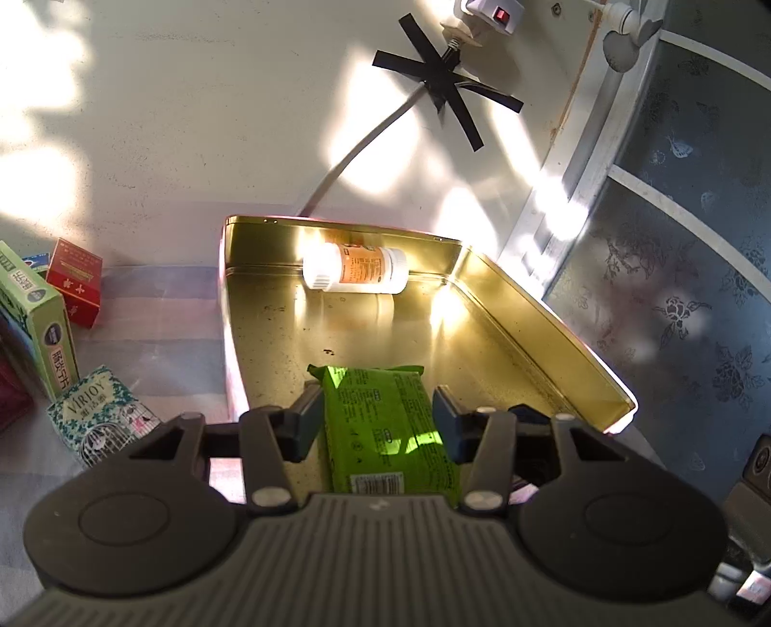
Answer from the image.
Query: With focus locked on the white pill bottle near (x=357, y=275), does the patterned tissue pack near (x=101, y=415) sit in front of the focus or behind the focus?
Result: In front of the focus
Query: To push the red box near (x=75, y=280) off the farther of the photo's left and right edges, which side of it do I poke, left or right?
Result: Left
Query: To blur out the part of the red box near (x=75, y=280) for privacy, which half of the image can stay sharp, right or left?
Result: Right
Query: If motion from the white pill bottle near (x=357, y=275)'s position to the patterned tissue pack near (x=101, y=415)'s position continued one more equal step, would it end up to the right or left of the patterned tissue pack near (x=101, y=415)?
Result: Left
